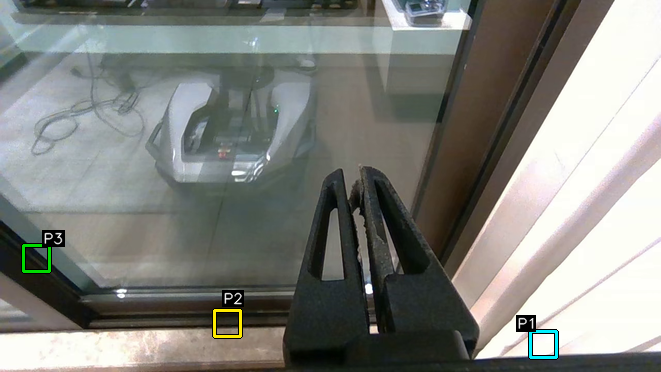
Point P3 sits 820 mm from the camera.
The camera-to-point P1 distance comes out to 542 mm.
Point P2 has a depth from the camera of 1005 mm.
